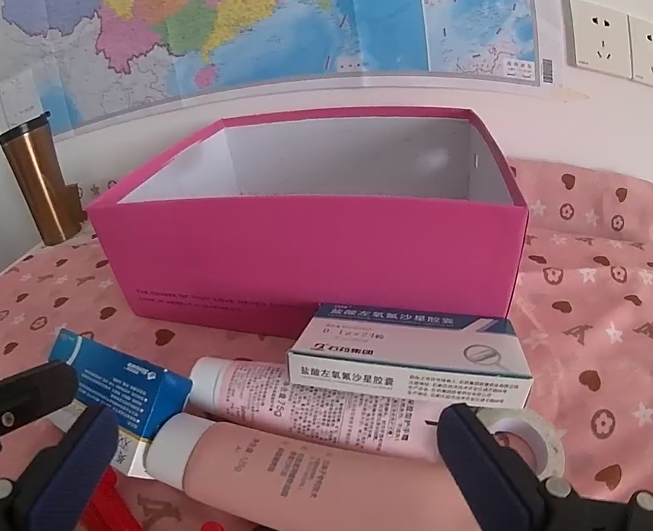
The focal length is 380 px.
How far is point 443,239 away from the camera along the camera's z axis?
186mm

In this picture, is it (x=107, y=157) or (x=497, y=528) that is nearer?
(x=497, y=528)

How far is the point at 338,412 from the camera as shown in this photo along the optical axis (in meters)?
0.179

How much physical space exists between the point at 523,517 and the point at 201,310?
0.811 ft

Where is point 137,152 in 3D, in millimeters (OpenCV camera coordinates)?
(-281, -180, 514)

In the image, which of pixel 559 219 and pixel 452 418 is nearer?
pixel 452 418

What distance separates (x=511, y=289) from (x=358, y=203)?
0.317 feet

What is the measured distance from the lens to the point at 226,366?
0.198 meters

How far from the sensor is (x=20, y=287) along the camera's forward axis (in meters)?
0.357

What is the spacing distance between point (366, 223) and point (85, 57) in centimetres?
55.2

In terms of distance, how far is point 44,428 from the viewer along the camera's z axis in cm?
18.8

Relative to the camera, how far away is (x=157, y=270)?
0.832 feet

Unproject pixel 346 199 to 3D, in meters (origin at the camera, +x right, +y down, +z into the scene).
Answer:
(0.010, -0.033, 0.188)

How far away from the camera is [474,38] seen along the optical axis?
1.135 ft

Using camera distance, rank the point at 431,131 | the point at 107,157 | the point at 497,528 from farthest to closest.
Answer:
the point at 107,157 > the point at 431,131 > the point at 497,528

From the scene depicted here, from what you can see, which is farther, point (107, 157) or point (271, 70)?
point (107, 157)

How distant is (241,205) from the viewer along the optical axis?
0.204 meters

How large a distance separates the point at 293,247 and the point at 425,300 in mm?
80

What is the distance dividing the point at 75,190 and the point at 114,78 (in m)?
0.201

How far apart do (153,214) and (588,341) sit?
310 mm

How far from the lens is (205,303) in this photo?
26.1cm

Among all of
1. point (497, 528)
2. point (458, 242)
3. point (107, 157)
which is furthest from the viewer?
point (107, 157)

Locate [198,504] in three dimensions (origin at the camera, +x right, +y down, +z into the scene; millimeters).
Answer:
(-60, 117, 153)
